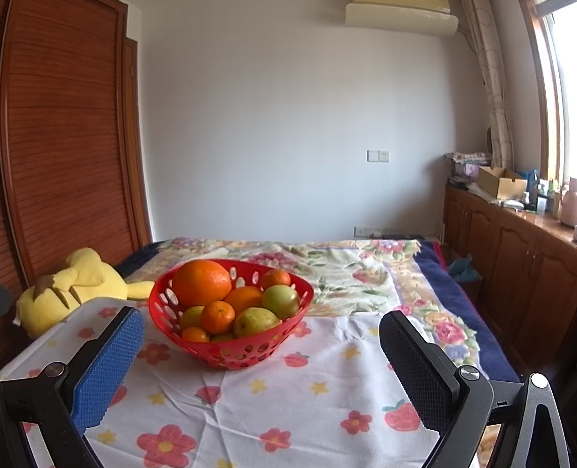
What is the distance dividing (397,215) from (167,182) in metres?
1.935

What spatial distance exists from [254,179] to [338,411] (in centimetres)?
204.7

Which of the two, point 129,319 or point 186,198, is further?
point 186,198

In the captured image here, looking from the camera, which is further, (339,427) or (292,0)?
(292,0)

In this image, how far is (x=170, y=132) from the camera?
6.999 ft

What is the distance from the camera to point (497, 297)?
1.315 meters

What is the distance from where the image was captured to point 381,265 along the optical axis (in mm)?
1290

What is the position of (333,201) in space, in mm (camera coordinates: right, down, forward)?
(348, -250, 2212)

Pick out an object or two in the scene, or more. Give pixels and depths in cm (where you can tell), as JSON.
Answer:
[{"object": "red slotted basket", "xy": [222, 354], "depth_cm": 31.0}, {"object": "brown slatted wardrobe", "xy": [12, 128]}, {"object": "yellow plush toy", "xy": [75, 291], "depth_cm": 66.6}, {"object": "floral bedspread", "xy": [362, 272], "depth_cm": 124.4}]

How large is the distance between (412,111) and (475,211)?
2.900 ft

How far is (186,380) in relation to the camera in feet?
1.127

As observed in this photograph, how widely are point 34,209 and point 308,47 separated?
2024 millimetres

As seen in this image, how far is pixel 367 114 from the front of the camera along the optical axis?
1964mm

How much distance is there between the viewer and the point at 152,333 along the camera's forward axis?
1.428 ft

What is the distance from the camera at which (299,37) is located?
5.918 ft

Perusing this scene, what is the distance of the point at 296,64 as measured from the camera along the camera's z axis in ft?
6.175

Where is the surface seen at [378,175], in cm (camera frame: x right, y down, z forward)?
(69.6, -44.7, 210.6)

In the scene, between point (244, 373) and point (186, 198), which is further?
point (186, 198)
